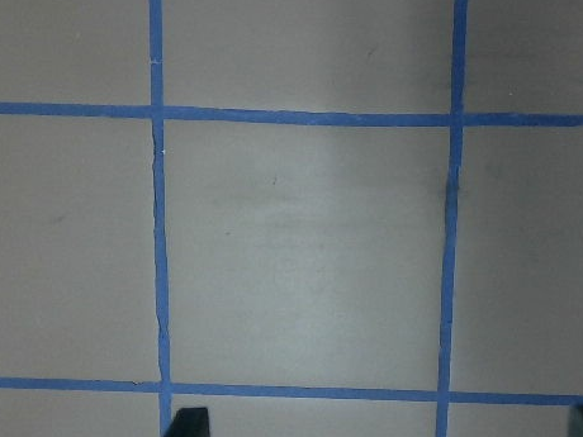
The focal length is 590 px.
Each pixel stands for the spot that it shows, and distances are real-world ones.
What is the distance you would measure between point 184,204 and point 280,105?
115 mm

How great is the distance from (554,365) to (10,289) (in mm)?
469

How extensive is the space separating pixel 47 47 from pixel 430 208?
33.5cm

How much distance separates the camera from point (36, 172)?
0.503 metres

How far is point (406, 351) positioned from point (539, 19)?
291 mm

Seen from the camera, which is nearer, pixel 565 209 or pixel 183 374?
pixel 565 209

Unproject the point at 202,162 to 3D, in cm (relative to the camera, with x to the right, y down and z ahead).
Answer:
(-7.3, -4.6, 48.8)

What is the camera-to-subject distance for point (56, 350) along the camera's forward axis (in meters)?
0.530

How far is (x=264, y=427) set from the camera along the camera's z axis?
1.717 ft

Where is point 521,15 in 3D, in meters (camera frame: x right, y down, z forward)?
(0.179, -0.158, 0.441)

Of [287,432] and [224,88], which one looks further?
[287,432]

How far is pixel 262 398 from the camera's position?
0.519 meters

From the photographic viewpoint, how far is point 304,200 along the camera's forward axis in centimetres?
48.4

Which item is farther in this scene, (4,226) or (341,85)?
(4,226)

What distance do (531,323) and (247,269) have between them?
0.801ft

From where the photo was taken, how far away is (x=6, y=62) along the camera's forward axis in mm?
490

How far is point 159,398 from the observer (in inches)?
20.81

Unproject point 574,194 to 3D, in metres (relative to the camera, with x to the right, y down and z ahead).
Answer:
(0.230, -0.019, 0.460)

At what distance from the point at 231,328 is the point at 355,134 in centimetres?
19.6

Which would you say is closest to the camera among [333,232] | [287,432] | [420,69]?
[420,69]

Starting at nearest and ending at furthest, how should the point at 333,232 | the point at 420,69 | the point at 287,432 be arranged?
the point at 420,69
the point at 333,232
the point at 287,432

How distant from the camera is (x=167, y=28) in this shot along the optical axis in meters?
0.471

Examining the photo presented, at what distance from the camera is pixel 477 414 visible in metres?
0.501
